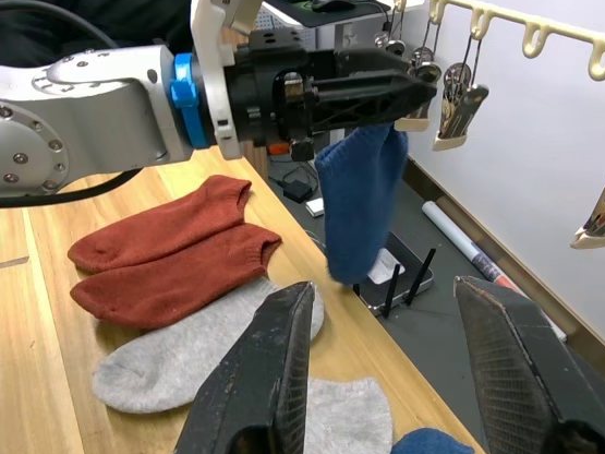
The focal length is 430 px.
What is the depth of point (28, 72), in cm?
21.5
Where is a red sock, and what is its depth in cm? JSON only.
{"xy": [160, 231], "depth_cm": 44.0}
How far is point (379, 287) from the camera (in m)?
1.113
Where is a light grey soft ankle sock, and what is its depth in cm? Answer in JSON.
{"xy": [156, 373], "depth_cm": 33.0}
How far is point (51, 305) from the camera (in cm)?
38.0
